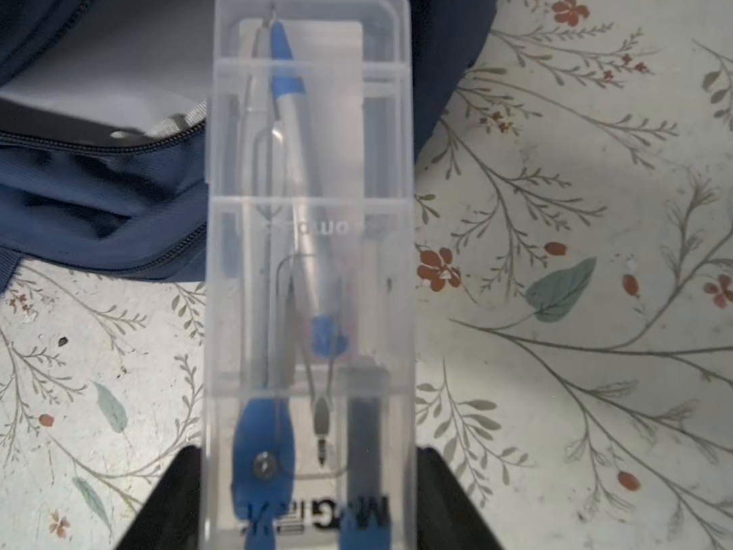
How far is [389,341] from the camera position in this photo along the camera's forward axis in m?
0.09

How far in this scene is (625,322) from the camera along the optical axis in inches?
7.98

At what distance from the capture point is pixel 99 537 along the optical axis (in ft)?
0.70

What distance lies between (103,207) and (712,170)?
240mm

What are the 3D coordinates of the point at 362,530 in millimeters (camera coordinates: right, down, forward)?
(-2, 42, 87)

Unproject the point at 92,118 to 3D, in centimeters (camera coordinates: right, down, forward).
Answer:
(-10.5, -5.6, 15.7)

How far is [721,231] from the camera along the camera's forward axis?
0.20 m

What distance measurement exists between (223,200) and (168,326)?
14.9 cm

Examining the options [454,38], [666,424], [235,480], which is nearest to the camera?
[235,480]

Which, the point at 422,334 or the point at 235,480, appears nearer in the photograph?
the point at 235,480

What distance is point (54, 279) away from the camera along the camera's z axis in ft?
0.72

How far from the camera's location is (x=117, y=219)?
145 mm

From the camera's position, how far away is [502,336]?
20.6cm

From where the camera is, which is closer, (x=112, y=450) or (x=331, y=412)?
(x=331, y=412)

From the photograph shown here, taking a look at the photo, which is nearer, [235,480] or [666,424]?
[235,480]

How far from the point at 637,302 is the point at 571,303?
0.97 inches

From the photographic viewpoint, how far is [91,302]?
218mm

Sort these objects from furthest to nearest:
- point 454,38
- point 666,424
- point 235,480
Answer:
point 666,424 > point 454,38 > point 235,480

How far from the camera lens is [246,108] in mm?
89

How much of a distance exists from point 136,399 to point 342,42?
0.19m

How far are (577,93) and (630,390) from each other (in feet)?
0.39

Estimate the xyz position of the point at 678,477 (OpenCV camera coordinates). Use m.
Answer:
(0.117, 0.070, 0.200)

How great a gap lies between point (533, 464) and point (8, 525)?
24.4 centimetres
